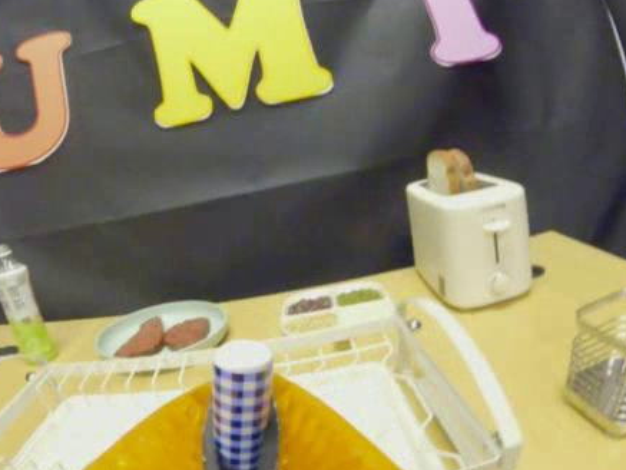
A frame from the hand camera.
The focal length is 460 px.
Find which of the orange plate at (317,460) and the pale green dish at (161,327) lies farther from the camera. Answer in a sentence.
Of the pair the orange plate at (317,460) and the pale green dish at (161,327), the one farther out is the pale green dish.

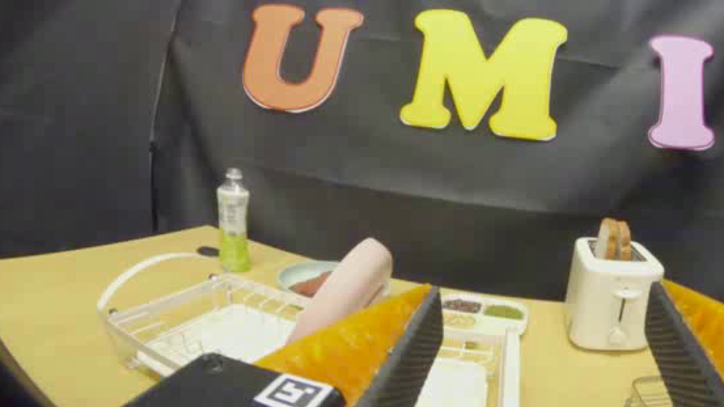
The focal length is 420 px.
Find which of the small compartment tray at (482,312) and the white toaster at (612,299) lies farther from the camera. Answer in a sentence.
Of the pair the small compartment tray at (482,312) and the white toaster at (612,299), the one farther out is the small compartment tray.

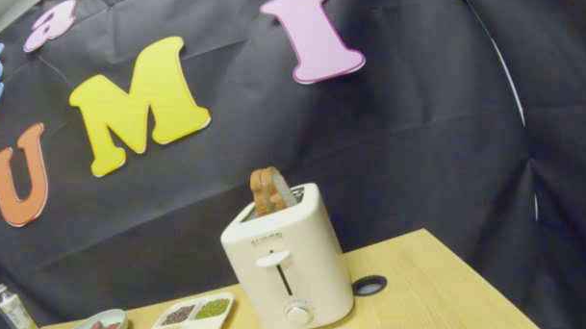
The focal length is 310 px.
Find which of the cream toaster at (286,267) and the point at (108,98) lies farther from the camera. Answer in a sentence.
Of the pair the cream toaster at (286,267) and the point at (108,98), the one farther out is the point at (108,98).

